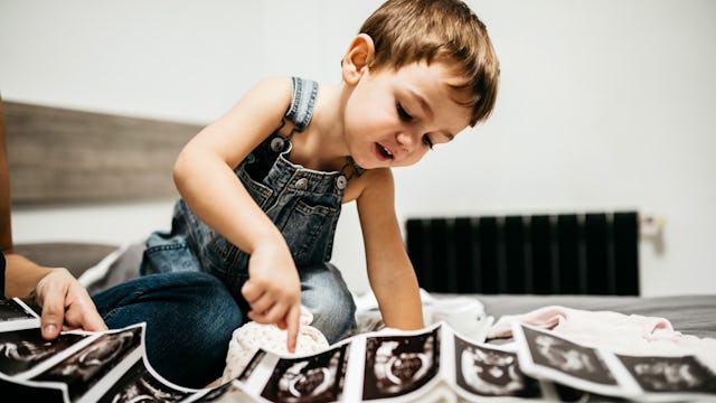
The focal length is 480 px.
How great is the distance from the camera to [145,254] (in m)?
0.96

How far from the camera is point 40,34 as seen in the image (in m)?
1.37

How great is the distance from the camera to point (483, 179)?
2.14 metres

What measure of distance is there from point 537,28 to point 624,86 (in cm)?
43

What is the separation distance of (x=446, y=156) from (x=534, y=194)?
1.36 ft

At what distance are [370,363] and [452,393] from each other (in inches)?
3.5

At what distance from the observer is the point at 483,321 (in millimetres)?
948

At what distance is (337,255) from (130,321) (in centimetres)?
61

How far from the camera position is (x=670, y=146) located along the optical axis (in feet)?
6.26

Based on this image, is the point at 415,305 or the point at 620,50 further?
the point at 620,50

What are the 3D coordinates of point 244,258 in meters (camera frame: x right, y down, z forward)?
(-0.20, 0.10, 0.82)

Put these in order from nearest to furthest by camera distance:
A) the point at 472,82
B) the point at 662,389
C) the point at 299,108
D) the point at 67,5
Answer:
the point at 662,389 → the point at 472,82 → the point at 299,108 → the point at 67,5

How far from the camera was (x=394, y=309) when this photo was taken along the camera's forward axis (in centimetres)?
83

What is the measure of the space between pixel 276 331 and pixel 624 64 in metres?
1.92

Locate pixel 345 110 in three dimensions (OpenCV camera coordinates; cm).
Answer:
(-2, -15, 76)

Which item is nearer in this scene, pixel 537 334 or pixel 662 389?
pixel 662 389

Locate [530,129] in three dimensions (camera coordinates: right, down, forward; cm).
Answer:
(75, -31, 206)

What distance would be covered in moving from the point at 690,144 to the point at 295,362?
200cm

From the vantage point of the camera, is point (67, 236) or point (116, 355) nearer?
point (116, 355)

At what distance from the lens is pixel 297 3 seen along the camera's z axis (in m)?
2.10

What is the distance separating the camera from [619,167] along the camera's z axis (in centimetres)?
197

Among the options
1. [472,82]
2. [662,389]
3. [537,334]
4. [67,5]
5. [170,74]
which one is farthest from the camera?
[170,74]

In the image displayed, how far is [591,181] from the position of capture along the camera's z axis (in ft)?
6.61
